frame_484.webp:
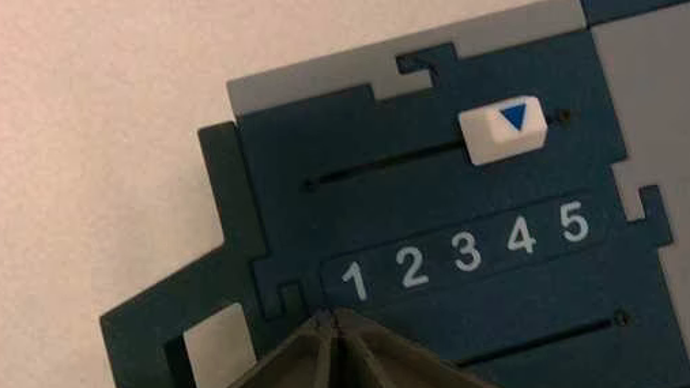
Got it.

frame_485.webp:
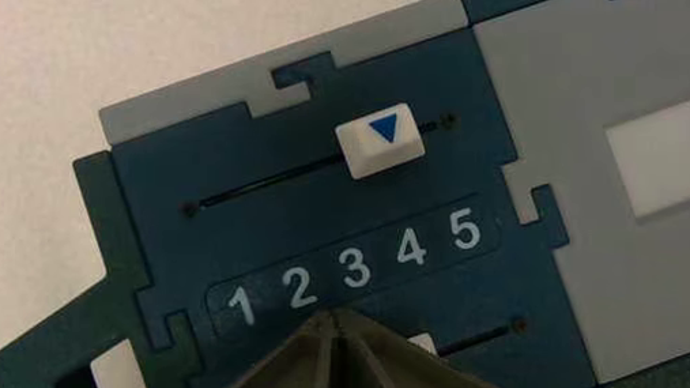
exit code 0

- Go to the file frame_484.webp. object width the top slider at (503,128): 19mm.
